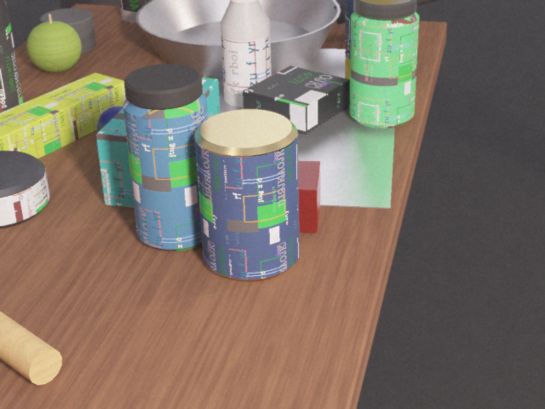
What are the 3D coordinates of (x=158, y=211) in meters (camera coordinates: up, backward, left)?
(-0.005, -0.728, 0.086)

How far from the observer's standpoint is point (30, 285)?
714 millimetres

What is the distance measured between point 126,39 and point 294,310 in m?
0.615

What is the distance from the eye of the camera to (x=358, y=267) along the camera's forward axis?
72.4 centimetres

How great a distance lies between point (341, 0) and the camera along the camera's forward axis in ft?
13.089

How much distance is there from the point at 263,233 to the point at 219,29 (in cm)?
56.8

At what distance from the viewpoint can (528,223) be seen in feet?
7.755

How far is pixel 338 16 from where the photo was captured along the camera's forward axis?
1.101 m

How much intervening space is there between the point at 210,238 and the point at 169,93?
0.109 meters

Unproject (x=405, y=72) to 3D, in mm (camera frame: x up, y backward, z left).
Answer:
(125, -910, -126)

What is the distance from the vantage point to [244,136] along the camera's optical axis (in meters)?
0.673

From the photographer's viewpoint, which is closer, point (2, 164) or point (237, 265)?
point (237, 265)

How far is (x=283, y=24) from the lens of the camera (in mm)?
1210

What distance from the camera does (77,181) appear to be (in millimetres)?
859

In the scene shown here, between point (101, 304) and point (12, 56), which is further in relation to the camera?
point (12, 56)

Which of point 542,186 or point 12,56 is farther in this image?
point 542,186

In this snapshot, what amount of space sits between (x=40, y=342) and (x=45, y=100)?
1.226 ft
